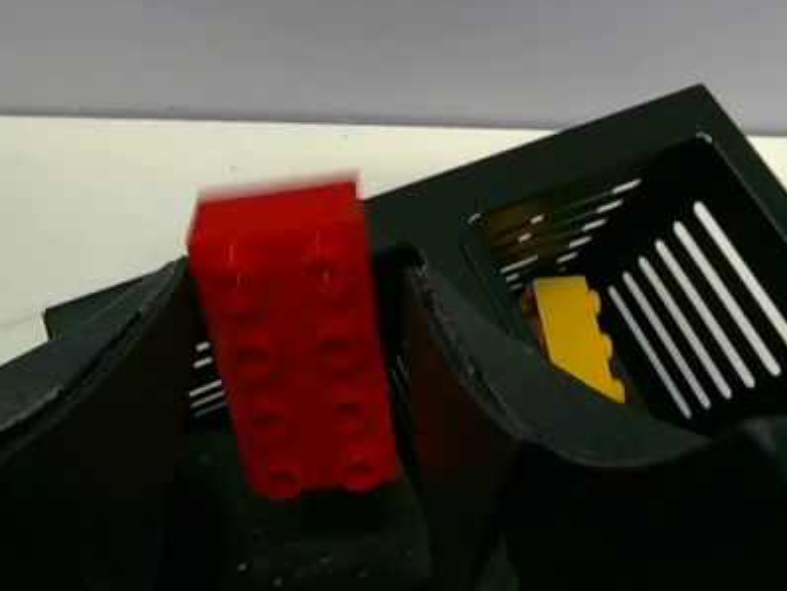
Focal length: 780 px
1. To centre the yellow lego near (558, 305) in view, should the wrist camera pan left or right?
right
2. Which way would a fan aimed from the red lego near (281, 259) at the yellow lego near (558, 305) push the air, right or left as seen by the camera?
right
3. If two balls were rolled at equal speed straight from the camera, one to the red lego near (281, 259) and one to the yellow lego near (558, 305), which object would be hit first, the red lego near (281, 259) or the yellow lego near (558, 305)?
the red lego
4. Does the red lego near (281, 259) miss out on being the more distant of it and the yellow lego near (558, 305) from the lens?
yes
